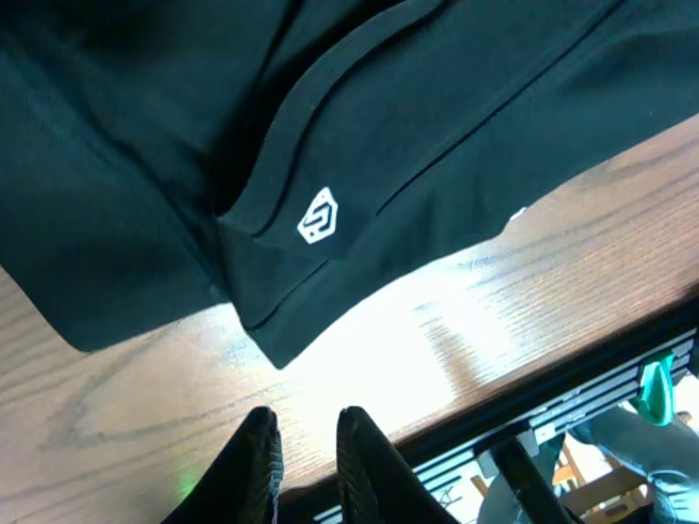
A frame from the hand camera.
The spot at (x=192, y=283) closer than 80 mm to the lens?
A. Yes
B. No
B

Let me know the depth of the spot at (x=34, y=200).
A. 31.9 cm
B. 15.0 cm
B

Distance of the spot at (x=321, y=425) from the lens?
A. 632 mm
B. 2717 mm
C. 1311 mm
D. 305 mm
D

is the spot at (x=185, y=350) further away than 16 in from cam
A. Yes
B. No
B

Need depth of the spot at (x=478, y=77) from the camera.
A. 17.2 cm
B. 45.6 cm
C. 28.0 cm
A

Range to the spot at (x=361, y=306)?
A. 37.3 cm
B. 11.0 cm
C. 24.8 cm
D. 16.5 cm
C

